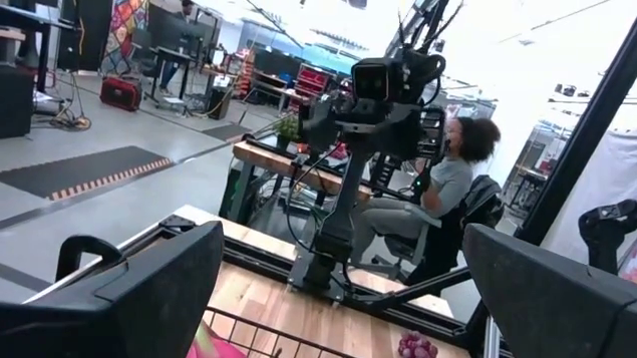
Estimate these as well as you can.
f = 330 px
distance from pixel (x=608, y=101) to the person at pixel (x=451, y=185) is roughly 117 cm
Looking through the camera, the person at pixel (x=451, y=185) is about 169 cm away.
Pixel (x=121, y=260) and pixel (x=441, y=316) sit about 69 cm from each other.
